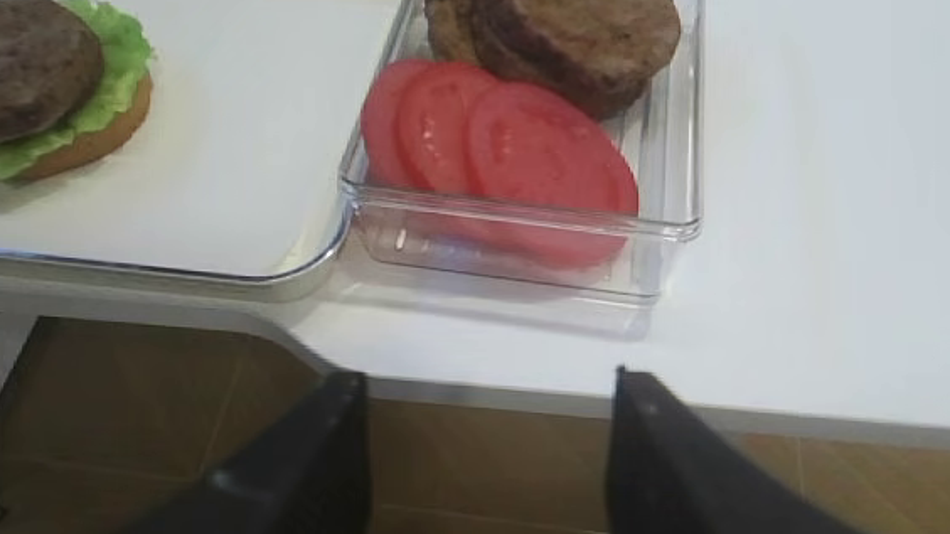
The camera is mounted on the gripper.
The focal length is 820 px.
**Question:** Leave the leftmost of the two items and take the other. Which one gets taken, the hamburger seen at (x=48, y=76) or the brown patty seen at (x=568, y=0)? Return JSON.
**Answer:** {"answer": "the brown patty"}

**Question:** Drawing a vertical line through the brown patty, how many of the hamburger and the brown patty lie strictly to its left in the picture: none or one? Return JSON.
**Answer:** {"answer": "one"}

